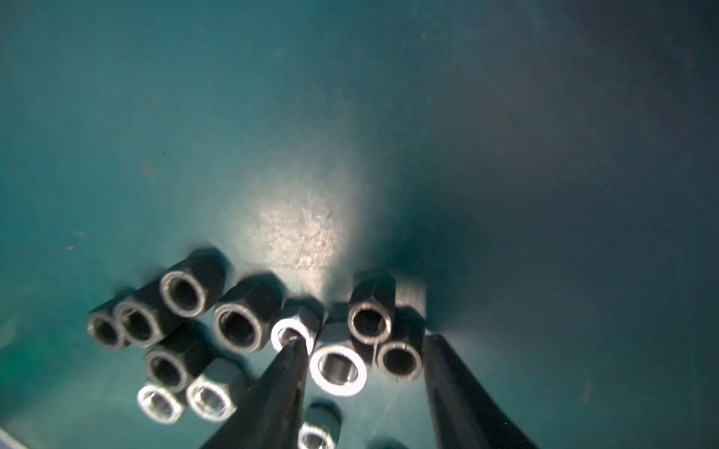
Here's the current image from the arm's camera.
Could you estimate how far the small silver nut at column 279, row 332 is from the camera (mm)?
105 mm
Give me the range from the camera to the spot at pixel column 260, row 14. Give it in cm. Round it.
8 cm
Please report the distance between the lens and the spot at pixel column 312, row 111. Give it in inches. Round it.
3 in
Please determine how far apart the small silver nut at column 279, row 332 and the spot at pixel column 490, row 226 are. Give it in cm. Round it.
9 cm
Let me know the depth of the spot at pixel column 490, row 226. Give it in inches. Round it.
3 in
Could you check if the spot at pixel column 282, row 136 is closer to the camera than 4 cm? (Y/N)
N
